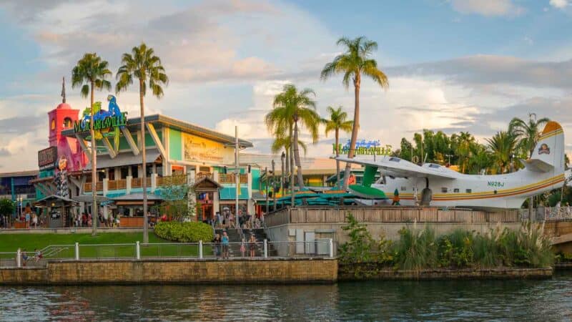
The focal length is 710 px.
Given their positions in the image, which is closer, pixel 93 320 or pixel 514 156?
pixel 93 320

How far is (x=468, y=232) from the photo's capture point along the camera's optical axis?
4088 cm

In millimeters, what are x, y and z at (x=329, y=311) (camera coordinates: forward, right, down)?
(29328, 1780, 6192)

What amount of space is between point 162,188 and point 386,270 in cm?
2370

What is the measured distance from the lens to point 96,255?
130 ft

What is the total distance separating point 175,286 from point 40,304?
7.81 metres

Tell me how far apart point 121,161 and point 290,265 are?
3850cm

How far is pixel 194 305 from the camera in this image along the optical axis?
103ft

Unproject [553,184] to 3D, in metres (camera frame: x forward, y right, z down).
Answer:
(46.59, 17.50, 1.52)

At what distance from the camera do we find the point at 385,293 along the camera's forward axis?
113 ft

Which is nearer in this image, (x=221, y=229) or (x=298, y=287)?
(x=298, y=287)

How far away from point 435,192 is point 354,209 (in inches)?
379

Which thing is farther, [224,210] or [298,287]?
[224,210]

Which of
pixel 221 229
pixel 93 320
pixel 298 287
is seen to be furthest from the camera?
pixel 221 229

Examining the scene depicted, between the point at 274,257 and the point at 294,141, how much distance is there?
62.3 ft

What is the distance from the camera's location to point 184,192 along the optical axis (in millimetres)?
54219

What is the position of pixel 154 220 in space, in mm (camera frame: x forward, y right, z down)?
(57625, -10606, 4826)

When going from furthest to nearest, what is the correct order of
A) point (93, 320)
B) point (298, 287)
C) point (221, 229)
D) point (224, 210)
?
point (224, 210), point (221, 229), point (298, 287), point (93, 320)

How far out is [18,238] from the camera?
52594 mm

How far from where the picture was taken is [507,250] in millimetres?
40344

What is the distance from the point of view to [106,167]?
7356 cm

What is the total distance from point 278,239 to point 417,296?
12.9 meters

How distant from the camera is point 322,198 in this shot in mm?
46156
